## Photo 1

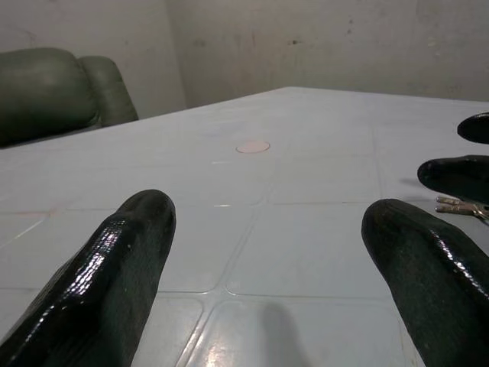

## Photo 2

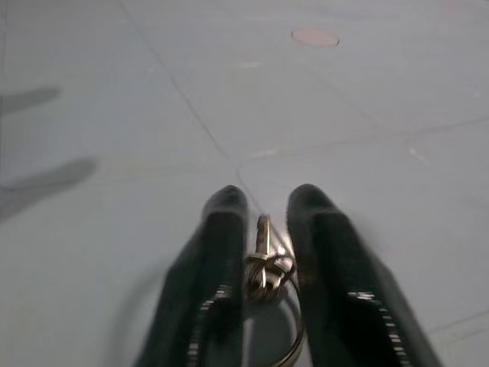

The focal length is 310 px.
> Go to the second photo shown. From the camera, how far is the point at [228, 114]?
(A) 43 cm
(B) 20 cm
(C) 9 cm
(B) 20 cm
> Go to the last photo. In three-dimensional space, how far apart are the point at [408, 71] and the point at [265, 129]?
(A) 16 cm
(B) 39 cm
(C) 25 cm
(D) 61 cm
(A) 16 cm
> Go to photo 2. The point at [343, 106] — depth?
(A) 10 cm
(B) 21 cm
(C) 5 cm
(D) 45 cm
(B) 21 cm
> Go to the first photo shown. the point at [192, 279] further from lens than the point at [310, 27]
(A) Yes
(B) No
(B) No
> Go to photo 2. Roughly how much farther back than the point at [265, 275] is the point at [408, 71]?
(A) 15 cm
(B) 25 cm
(A) 15 cm
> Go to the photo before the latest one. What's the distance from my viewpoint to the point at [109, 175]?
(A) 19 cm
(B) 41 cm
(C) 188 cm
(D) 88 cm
(B) 41 cm
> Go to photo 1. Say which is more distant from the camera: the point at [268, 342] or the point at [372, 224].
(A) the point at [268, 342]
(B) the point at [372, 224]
(A) the point at [268, 342]
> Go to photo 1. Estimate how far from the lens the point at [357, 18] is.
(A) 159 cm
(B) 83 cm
(B) 83 cm
